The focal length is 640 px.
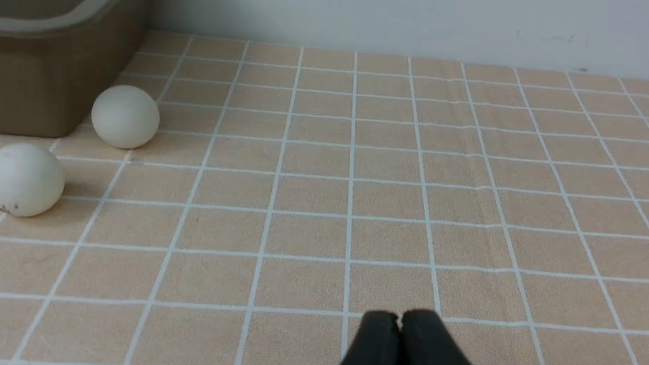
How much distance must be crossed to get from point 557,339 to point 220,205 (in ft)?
0.665

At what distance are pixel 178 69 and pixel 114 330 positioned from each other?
0.894ft

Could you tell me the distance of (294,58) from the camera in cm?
55.9

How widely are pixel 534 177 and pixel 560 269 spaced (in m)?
0.091

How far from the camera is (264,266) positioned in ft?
1.127

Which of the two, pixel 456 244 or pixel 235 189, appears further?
pixel 235 189

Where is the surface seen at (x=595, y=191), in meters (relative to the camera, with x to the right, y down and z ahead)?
(0.181, 0.006, 0.415)

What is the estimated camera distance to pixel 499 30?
1.829 ft

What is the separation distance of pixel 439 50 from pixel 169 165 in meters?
0.279

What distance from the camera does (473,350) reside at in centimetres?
30.1

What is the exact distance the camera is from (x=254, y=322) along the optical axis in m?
0.311

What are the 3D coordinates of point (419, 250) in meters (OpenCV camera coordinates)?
(0.054, 0.038, 0.358)

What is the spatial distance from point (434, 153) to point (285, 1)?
0.215 m

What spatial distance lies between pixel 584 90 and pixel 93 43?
38.8cm

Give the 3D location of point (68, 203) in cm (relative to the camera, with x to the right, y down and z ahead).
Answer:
(-14.5, 1.2, 38.0)

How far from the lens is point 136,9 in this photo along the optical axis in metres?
0.505

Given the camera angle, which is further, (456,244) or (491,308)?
(456,244)

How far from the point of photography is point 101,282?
0.329 meters

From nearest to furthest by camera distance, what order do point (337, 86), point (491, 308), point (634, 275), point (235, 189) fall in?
point (491, 308) < point (634, 275) < point (235, 189) < point (337, 86)

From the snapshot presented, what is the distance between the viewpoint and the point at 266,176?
411mm

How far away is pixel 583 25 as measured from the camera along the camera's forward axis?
54.6cm

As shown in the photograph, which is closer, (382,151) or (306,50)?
(382,151)

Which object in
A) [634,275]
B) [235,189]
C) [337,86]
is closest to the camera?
[634,275]
